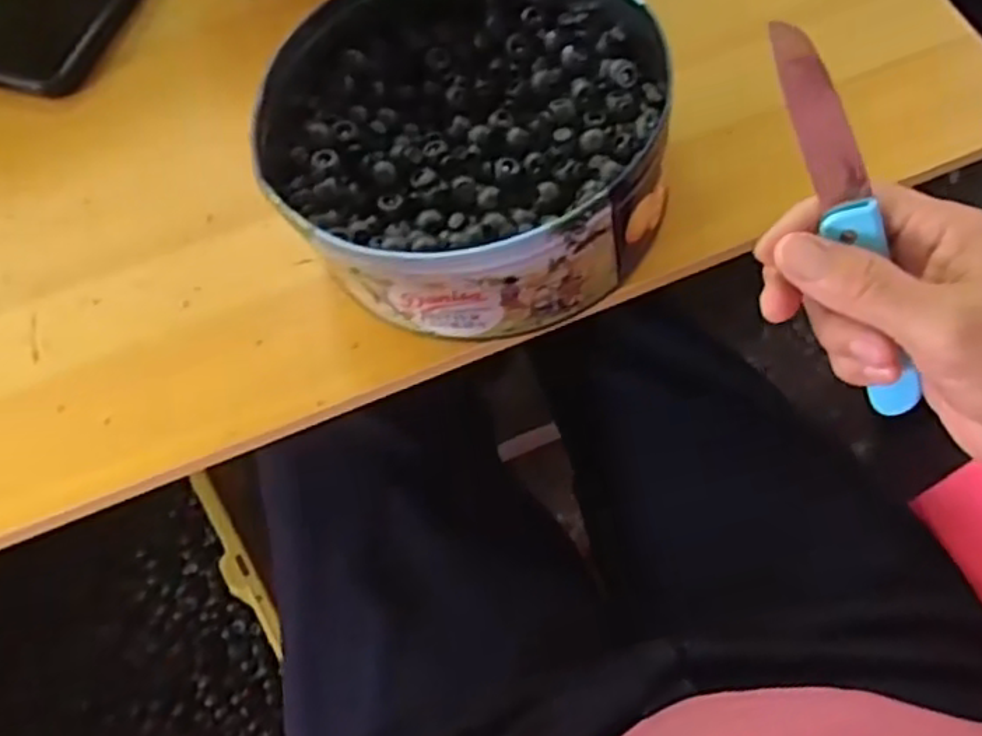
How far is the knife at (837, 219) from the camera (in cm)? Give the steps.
Edge pixels: (791, 24), (906, 414)
Actual size across the view: about 15.0 cm
Size in pixels = sqrt((906 - 791)^2 + (414 - 24)^2) = 407 px
Focal length: about 830 px
Depth = focal length * actual size / size in pixels = 830 * 15.0 / 407 = 30.6 cm
